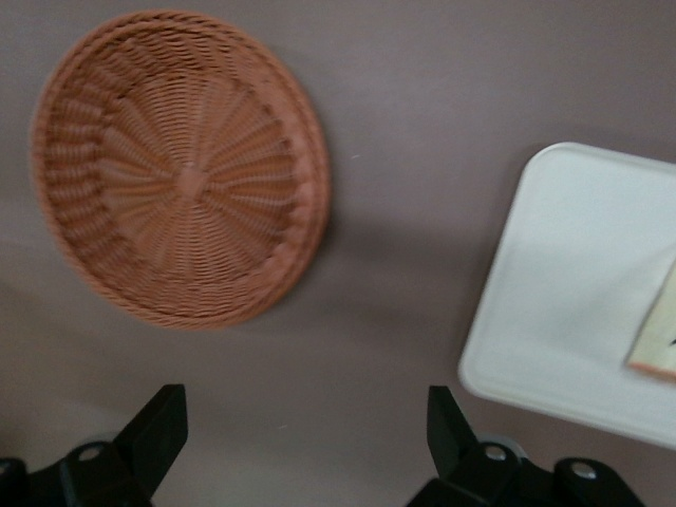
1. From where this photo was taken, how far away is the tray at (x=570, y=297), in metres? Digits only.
0.404
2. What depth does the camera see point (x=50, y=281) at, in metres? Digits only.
0.491
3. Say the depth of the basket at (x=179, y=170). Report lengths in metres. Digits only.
0.421
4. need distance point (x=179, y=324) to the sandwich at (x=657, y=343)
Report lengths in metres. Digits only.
0.477
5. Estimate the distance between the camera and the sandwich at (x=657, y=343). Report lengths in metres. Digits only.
0.404
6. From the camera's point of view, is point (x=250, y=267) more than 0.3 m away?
Yes.
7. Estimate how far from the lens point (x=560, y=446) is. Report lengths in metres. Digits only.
0.448
